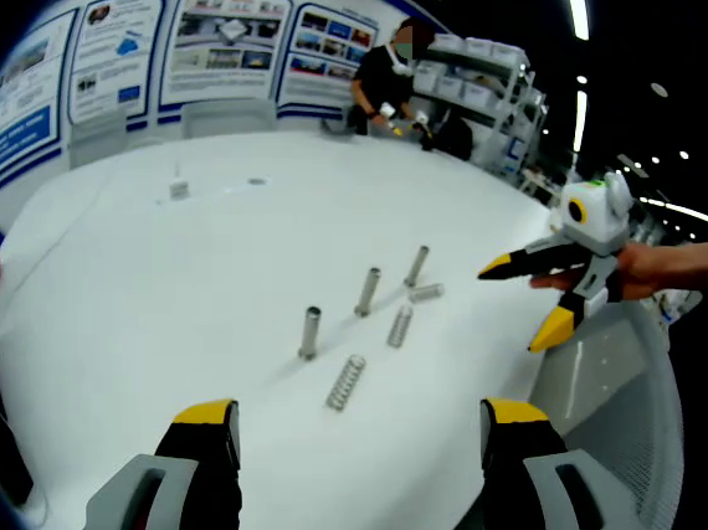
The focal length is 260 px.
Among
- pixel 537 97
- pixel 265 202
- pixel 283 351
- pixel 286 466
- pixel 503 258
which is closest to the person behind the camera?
pixel 286 466

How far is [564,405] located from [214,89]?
7.898ft

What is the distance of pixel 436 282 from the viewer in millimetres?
365

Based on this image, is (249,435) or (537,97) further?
(537,97)

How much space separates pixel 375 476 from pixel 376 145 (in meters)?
1.272

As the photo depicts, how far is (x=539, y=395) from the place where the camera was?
0.266 m

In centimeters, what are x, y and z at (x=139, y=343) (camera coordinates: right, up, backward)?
(-20.4, -7.0, -18.1)

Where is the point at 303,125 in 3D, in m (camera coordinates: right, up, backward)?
(-0.485, 1.352, -2.274)

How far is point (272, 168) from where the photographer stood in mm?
608

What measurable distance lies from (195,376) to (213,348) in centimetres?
3.4

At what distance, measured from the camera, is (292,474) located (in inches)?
5.46

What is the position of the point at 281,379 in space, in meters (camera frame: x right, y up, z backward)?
(-0.061, -0.095, -0.201)

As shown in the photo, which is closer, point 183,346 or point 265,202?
point 183,346

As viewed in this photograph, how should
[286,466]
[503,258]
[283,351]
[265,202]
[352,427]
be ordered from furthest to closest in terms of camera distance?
1. [265,202]
2. [503,258]
3. [283,351]
4. [352,427]
5. [286,466]

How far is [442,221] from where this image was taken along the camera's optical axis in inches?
22.13

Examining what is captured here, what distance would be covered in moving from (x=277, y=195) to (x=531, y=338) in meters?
0.498

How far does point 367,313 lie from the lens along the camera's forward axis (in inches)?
11.15

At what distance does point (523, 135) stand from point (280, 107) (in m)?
2.875

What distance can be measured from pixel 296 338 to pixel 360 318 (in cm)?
7.5

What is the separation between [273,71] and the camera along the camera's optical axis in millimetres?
1704

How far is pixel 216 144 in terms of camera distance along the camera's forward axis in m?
0.748

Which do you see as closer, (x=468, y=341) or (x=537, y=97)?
(x=468, y=341)

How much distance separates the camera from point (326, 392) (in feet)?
0.658
